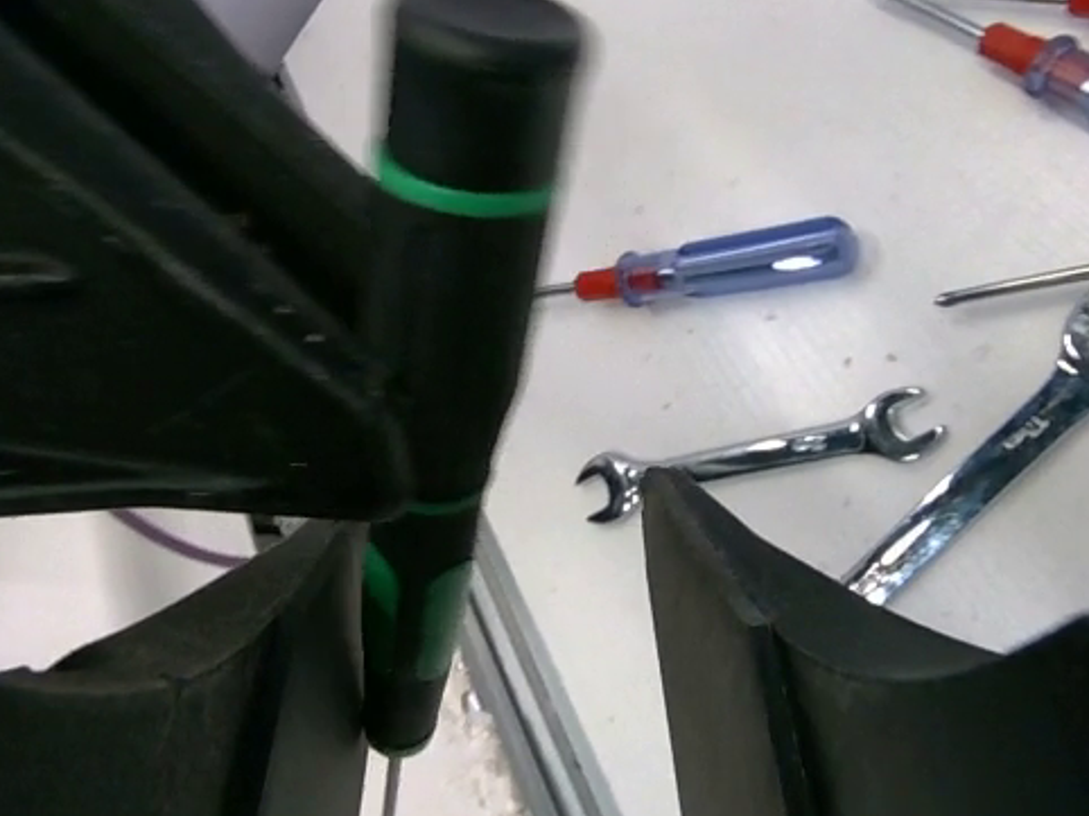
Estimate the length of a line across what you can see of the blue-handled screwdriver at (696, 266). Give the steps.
Real size ≈ 2.1 cm
Edge pixels: (692, 242), (701, 296)
Apparent size = √((701 - 692)² + (296 - 242)²) = 55 px
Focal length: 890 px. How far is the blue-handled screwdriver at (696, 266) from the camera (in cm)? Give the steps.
Distance from the camera = focal length × real size / apparent size = 890 × 2.1 / 55 = 34.0 cm
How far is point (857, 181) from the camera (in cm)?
32.7
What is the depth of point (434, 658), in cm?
10.7
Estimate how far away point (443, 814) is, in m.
0.39
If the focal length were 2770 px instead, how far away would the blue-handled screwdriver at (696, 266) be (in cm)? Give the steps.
Distance from the camera = focal length × real size / apparent size = 2770 × 2.1 / 55 = 105.8 cm
